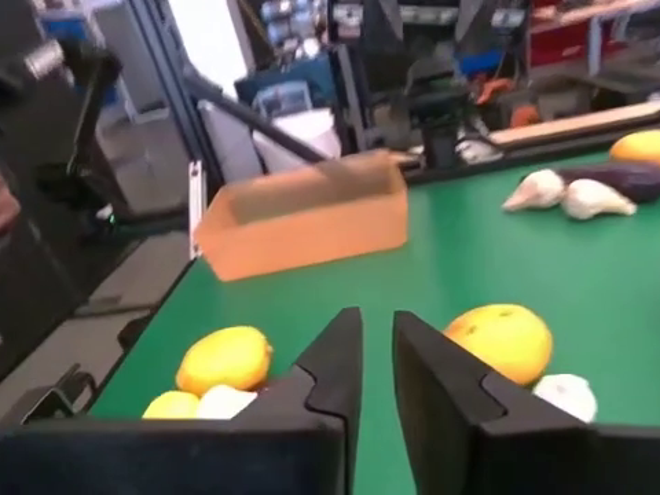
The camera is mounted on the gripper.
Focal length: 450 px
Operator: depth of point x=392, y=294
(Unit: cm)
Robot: 43.9 cm
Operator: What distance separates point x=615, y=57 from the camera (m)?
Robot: 2.785 m
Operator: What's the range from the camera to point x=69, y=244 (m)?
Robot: 2.528 m
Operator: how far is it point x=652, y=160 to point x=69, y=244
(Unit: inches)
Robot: 108.1 in
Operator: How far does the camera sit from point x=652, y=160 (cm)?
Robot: 48.7 cm
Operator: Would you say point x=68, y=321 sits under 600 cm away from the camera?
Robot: yep
